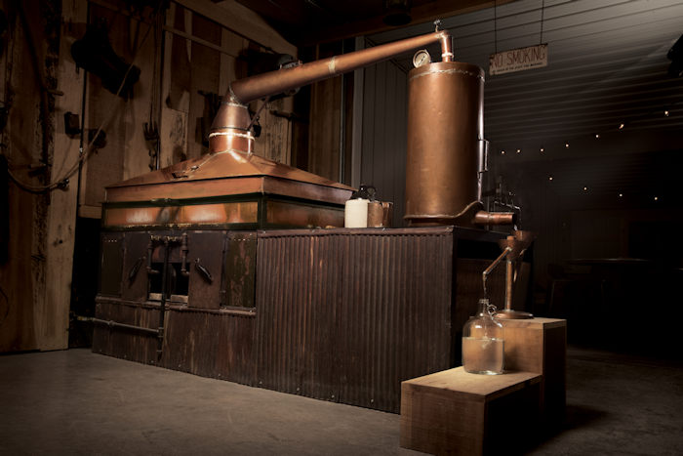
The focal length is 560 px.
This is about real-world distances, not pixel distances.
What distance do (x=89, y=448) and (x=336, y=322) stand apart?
141cm

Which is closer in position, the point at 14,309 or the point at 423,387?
the point at 423,387

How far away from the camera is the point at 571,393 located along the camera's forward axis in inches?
143

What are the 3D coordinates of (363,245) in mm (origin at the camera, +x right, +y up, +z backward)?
(122, -98, -3137)

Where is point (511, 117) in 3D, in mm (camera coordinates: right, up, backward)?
(3385, 2192, -11227)

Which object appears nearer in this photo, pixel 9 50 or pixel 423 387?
pixel 423 387

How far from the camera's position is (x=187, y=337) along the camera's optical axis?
12.7 ft

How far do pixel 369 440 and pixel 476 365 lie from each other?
594 mm

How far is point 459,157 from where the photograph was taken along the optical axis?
10.5 ft

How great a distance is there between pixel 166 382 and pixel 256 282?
0.83 meters

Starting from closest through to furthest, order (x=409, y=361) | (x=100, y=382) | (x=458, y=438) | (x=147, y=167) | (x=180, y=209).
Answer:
(x=458, y=438)
(x=409, y=361)
(x=100, y=382)
(x=180, y=209)
(x=147, y=167)

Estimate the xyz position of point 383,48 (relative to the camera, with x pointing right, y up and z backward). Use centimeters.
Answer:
(28, 117, -367)

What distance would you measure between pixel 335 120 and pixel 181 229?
10.5 feet

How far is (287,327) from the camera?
341 centimetres

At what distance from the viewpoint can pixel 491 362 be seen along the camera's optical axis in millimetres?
2596

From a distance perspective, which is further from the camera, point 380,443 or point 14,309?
point 14,309

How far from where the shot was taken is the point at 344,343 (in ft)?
10.3

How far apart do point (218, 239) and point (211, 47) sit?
2.87 metres

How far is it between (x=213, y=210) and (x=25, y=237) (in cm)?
168

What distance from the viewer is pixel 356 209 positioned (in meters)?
3.52

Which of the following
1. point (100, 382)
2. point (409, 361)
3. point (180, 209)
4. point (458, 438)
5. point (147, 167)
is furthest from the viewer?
point (147, 167)

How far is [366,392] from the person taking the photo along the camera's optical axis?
303cm

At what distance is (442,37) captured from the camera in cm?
343
